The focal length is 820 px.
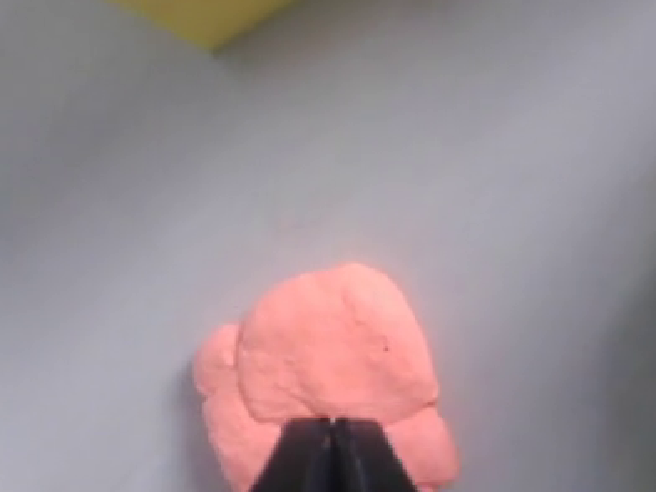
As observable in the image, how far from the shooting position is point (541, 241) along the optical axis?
16.8cm

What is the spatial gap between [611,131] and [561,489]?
7.4 cm

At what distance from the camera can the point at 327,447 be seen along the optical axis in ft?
0.340

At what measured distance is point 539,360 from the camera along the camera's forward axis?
6.66 inches

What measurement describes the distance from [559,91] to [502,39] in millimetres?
16

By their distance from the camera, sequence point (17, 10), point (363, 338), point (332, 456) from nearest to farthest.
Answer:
point (332, 456)
point (363, 338)
point (17, 10)

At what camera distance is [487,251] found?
17.0 centimetres

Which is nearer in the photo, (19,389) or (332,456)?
(332,456)

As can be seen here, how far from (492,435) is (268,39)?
0.096 meters

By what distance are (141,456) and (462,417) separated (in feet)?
0.235

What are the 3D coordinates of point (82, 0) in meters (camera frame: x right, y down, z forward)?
(-0.053, -0.053, 0.181)

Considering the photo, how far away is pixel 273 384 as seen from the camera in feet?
0.545

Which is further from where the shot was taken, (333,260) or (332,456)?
(333,260)

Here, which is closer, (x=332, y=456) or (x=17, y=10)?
(x=332, y=456)

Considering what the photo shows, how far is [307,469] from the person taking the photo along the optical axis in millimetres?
97

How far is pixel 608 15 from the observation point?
0.539 feet

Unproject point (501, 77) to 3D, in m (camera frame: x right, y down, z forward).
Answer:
(0.035, -0.034, 0.168)

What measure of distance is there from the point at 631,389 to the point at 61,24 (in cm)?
14.3

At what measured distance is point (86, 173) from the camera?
0.183 meters

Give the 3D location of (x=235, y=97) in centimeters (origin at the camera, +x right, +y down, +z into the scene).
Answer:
(-2.0, -3.2, 17.7)

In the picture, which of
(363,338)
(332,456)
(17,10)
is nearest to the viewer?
(332,456)

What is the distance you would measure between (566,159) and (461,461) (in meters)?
0.066

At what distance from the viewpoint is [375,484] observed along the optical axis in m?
0.094
